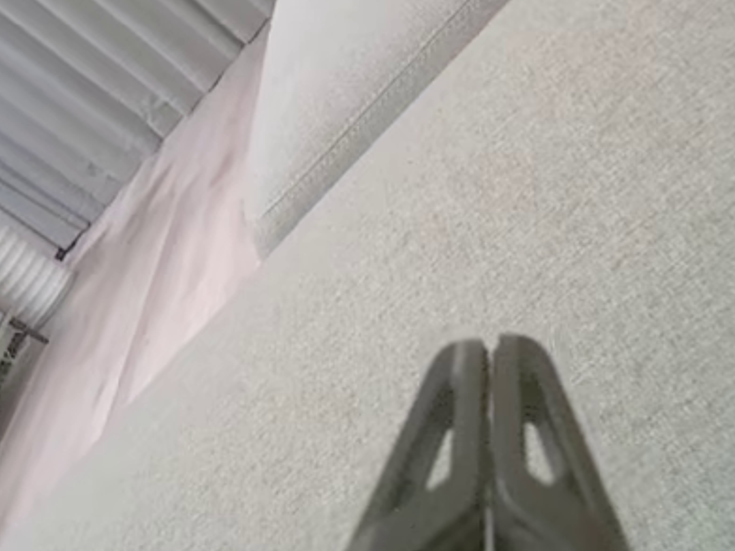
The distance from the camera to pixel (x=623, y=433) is 20 centimetres.
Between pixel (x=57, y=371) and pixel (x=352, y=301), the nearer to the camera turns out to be pixel (x=352, y=301).
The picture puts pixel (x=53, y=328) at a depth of 339 centimetres.
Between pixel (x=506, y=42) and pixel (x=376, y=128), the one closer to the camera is pixel (x=506, y=42).
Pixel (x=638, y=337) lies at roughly 21 centimetres from the camera.
